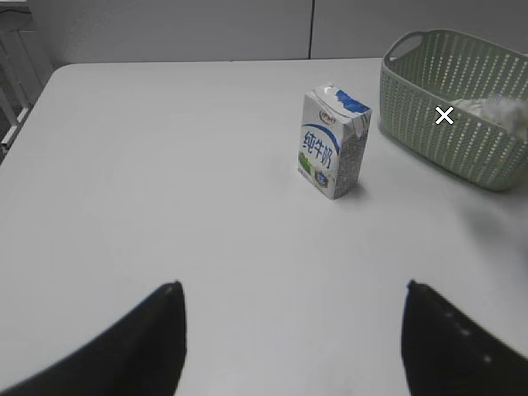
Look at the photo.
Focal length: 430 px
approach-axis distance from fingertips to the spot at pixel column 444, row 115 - 15.0 in
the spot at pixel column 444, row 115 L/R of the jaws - right
